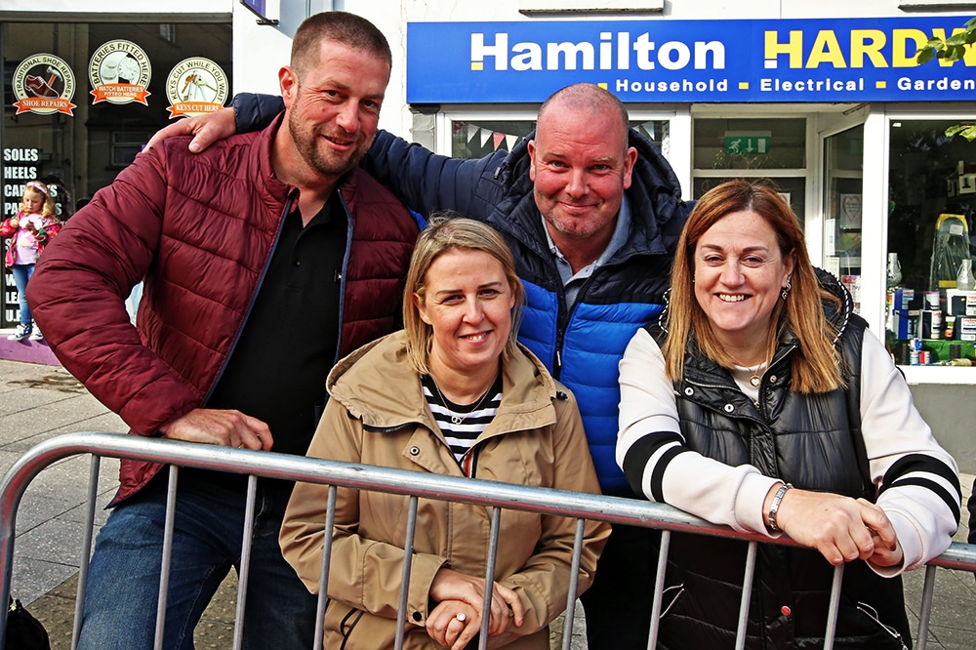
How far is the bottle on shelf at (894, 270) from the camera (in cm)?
722.7
